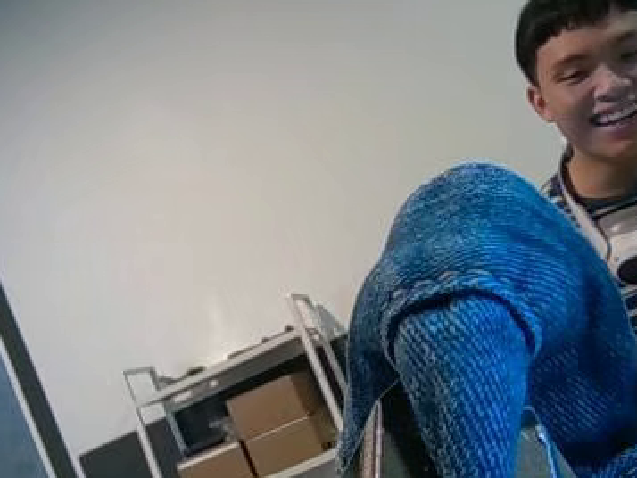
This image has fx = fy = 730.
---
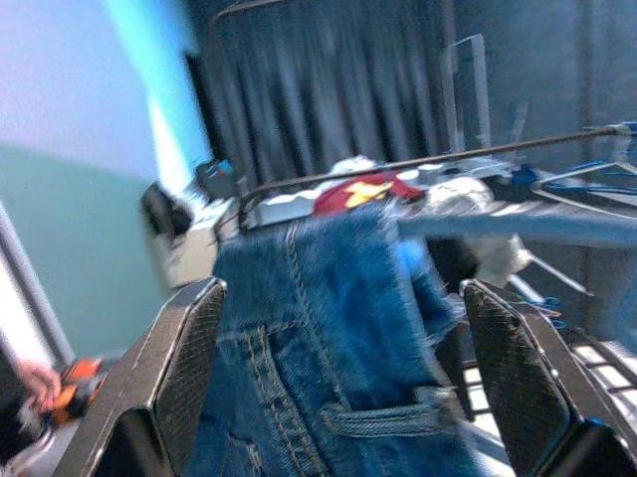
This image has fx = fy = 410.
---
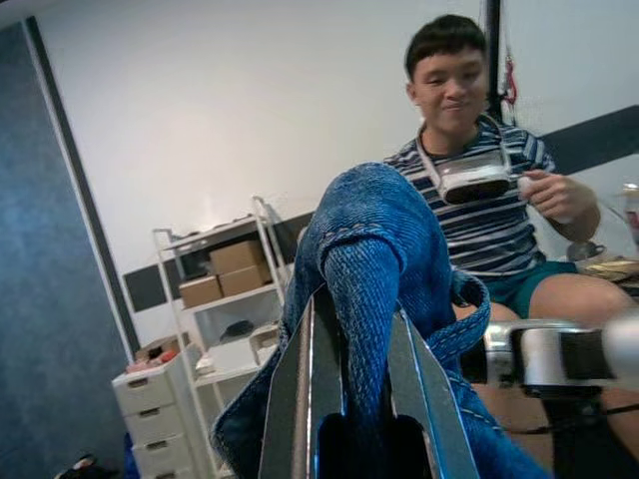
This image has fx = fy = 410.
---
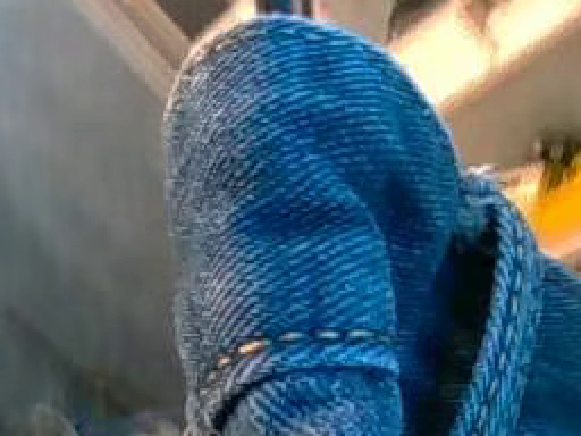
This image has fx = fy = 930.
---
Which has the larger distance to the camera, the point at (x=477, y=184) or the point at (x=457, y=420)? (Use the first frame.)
Seen from the camera, of the point at (x=477, y=184) and the point at (x=457, y=420) the further one is the point at (x=477, y=184).
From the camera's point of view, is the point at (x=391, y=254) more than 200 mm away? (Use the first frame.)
No
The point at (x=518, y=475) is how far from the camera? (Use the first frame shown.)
The depth of the point at (x=518, y=475) is 74 mm.
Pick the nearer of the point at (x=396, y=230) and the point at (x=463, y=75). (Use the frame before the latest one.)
In the depth comparison of the point at (x=396, y=230) and the point at (x=463, y=75), the closer one is the point at (x=396, y=230).
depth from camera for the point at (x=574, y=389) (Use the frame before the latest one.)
The z-distance from the camera to the point at (x=574, y=389) is 330 mm.
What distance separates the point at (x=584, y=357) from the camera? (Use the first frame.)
The point at (x=584, y=357) lies at roughly 108 mm from the camera.
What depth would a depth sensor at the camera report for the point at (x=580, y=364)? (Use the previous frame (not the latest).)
Seen from the camera, the point at (x=580, y=364) lies at a depth of 319 mm.
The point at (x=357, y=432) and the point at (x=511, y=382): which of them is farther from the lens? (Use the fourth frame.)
Between the point at (x=511, y=382) and the point at (x=357, y=432), the one that lies farther from the camera is the point at (x=511, y=382).
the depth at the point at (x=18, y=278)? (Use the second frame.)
In camera coordinates, the point at (x=18, y=278) has a depth of 1041 mm.
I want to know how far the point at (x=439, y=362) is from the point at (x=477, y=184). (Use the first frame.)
distance from the point at (x=439, y=362) to the point at (x=477, y=184) is roughly 40 mm
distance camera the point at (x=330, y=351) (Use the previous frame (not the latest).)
The distance from the camera to the point at (x=330, y=351) is 74 mm.
